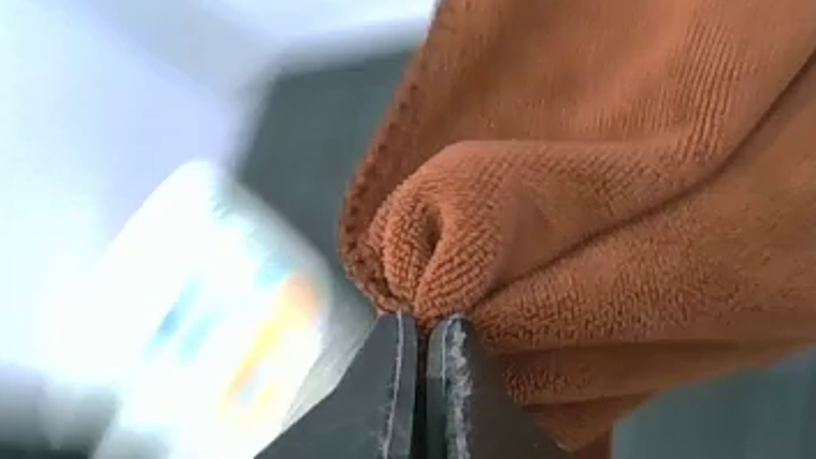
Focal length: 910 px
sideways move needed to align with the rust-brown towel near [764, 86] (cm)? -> 5.7 centimeters to the right
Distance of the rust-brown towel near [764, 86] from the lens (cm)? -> 15.2 centimeters
